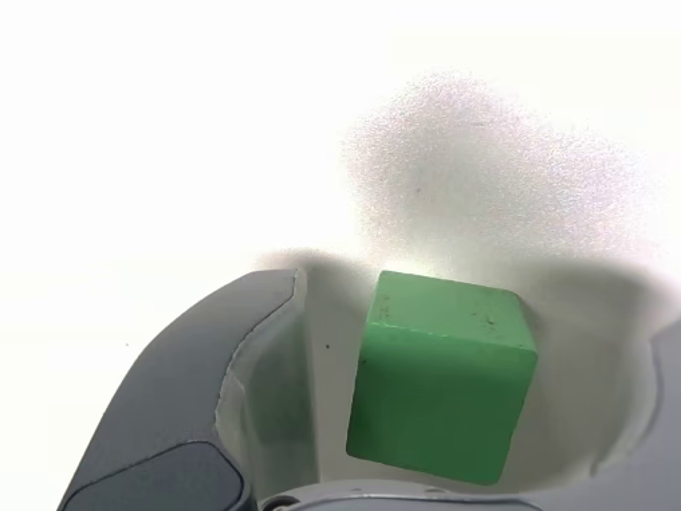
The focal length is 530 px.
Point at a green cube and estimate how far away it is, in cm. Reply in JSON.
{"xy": [439, 382], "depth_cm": 12.4}
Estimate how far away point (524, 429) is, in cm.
16.7
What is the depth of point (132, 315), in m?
0.185
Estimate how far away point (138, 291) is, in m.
0.181
